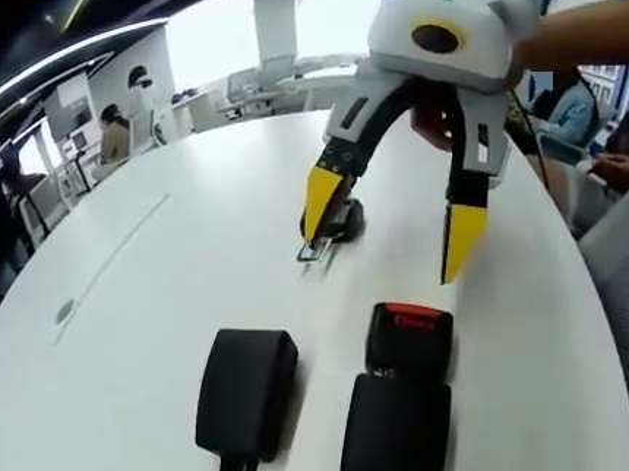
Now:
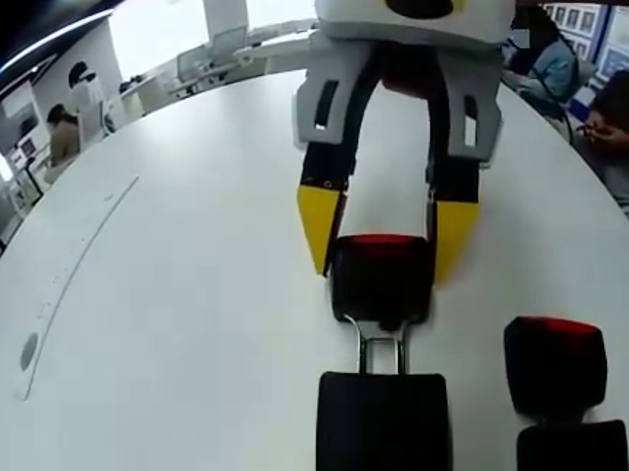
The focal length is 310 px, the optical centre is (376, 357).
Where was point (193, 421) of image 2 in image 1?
[159, 347]
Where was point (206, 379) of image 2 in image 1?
[176, 322]
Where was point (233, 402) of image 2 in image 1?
[186, 337]
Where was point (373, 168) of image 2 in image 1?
hidden
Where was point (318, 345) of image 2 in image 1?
[248, 306]
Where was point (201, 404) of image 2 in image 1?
[167, 337]
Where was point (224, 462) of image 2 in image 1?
[168, 373]
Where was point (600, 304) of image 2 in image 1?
[505, 295]
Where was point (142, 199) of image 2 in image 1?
[169, 205]
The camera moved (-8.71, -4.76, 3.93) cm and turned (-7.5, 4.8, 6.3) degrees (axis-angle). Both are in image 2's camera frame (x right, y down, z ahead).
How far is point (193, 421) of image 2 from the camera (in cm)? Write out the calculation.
In image 1: (159, 347)
Lens distortion: too large to triangulate
Depth by eye ≈ 14.2 cm
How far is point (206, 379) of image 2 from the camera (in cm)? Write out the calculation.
In image 1: (176, 322)
Lens distortion: too large to triangulate
Depth by eye ≈ 15.2 cm
